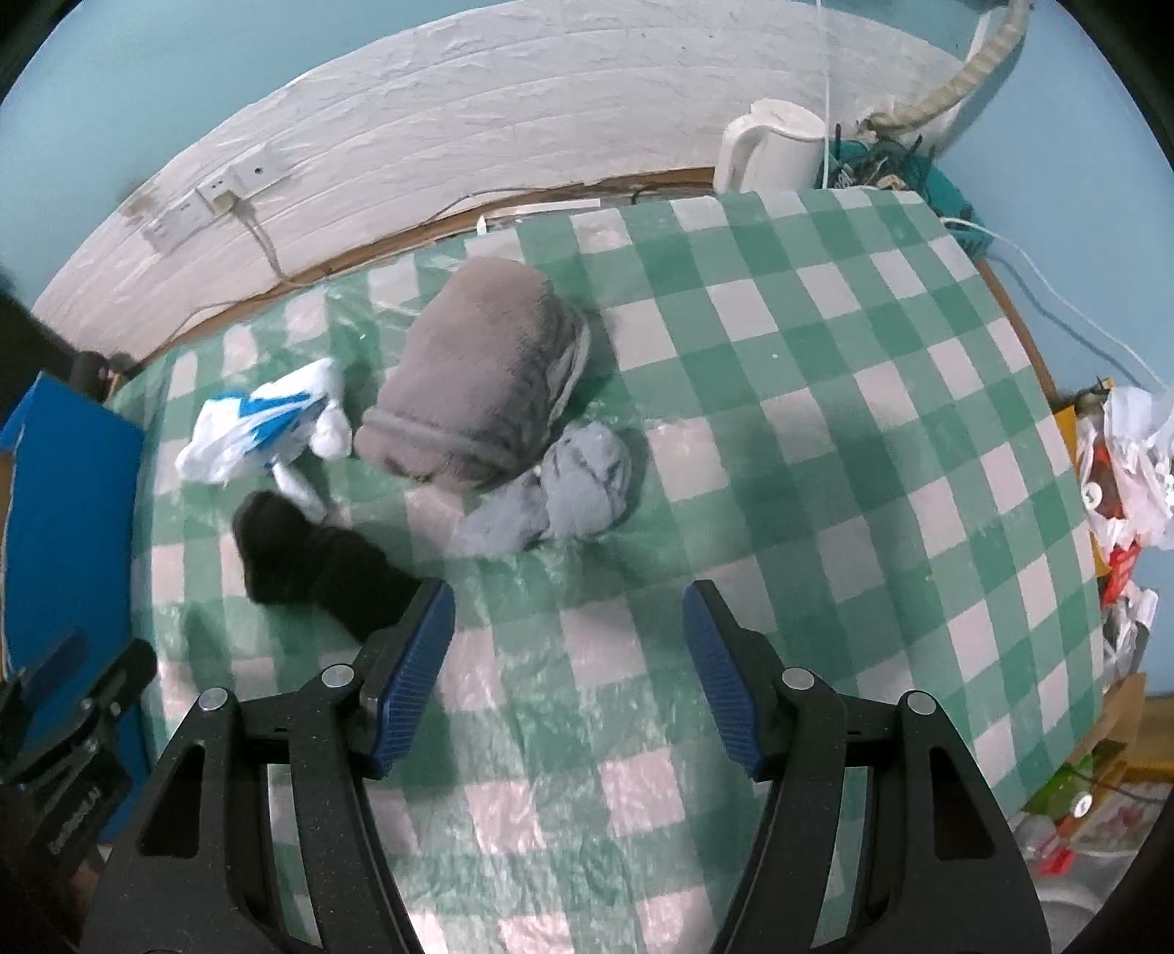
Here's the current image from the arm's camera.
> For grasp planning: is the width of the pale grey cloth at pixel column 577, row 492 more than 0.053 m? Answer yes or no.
no
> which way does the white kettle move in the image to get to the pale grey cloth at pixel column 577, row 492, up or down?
down
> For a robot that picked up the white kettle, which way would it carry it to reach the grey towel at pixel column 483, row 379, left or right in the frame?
left
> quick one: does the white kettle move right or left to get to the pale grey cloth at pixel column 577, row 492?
left
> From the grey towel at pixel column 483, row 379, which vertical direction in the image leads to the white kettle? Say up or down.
up
